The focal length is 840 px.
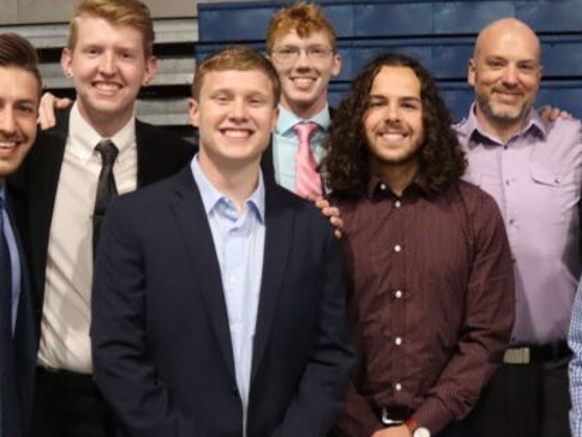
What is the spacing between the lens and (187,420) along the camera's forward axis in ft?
5.62

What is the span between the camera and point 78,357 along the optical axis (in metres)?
1.99

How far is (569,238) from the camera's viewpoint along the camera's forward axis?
2.31 meters

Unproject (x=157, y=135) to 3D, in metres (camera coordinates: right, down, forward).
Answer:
(-0.33, -0.21, 2.16)

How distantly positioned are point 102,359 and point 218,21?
466 cm

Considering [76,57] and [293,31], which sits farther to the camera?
[293,31]

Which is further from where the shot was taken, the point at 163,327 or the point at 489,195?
the point at 489,195

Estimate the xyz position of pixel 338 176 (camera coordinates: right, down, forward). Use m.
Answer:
(0.12, -0.11, 2.08)

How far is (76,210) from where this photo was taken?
2042 mm

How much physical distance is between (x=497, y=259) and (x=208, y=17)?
4.49 meters

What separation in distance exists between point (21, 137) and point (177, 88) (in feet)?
16.3

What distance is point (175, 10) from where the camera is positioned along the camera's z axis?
6409 millimetres

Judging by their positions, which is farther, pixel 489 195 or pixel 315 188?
pixel 315 188

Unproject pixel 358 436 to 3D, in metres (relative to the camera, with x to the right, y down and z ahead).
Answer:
(0.15, 0.49, 1.94)

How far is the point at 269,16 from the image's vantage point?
5972mm

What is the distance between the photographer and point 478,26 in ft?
18.5

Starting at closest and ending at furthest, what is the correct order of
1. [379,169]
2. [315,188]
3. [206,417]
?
[206,417] < [379,169] < [315,188]

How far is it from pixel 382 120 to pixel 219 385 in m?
0.72

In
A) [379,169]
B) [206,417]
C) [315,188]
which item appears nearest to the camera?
[206,417]

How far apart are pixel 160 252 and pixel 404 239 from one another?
587mm

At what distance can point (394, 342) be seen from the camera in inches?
77.8

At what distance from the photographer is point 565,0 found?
18.1 ft

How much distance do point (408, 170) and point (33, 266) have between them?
0.91 metres
